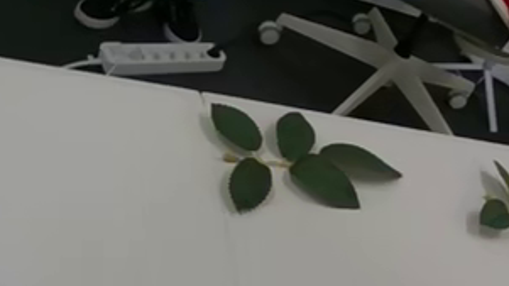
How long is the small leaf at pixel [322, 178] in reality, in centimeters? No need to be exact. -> close to 5 centimeters
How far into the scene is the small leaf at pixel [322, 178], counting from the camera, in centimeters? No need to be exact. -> Roughly 48 centimeters.
